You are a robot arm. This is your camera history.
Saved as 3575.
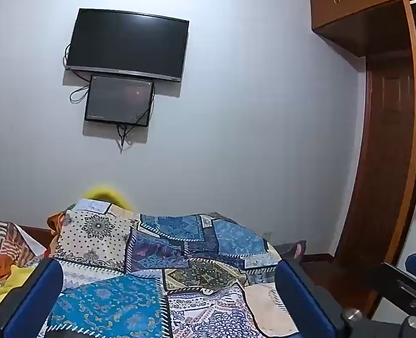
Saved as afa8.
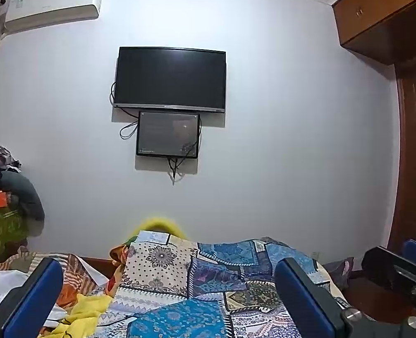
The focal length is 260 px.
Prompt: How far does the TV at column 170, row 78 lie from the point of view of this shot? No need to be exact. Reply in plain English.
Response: 5 ft or so.

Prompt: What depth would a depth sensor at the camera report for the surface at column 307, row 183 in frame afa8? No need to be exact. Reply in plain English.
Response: 6 ft, roughly.

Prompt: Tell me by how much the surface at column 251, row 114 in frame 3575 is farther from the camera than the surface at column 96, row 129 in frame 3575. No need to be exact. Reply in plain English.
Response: Around 1 ft, I think.

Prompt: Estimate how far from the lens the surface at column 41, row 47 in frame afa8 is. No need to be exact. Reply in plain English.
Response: Roughly 5 ft.

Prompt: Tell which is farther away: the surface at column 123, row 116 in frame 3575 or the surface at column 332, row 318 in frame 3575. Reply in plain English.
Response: The surface at column 123, row 116 in frame 3575 lies farther out.

